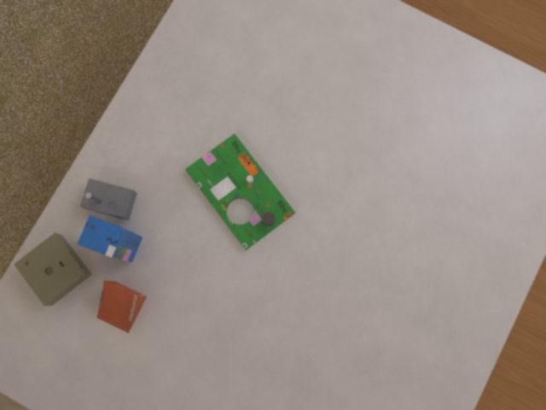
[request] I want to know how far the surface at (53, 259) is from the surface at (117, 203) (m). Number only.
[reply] 0.134
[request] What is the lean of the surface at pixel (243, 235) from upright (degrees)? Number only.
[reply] 90
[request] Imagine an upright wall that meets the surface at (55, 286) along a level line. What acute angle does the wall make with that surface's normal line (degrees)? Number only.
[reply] 0
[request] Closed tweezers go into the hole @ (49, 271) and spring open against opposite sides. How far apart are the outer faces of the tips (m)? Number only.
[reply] 0.014
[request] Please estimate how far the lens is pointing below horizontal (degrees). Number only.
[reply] 81
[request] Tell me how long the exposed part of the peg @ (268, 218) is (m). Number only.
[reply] 0.022
